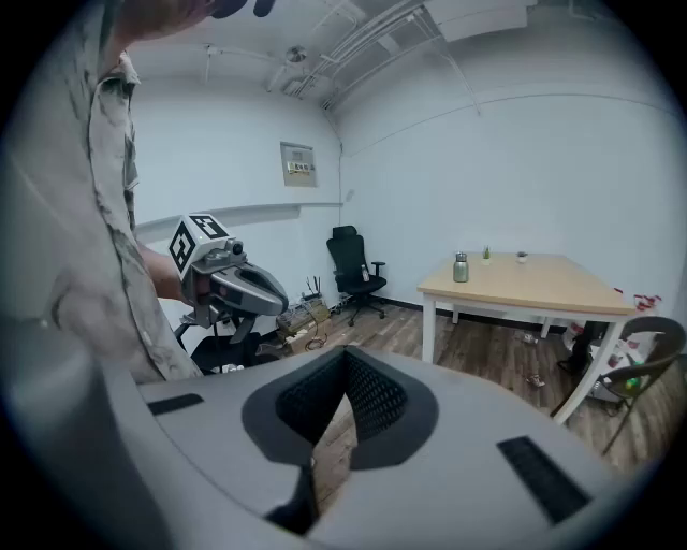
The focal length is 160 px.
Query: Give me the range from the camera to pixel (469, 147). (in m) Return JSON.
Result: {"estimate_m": 1.11}
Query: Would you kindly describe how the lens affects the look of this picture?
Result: The picture has strong fisheye distortion, with curved lines and dark corners.
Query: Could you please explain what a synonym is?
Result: A synonym is a word that has the same or nearly the same meaning as another word.
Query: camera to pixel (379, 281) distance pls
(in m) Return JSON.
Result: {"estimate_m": 2.04}
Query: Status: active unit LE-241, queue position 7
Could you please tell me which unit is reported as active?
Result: The active unit is LE-241.
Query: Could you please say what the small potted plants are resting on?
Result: A light wooden-topped table
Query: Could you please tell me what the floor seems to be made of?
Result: Wood or wood-look planks
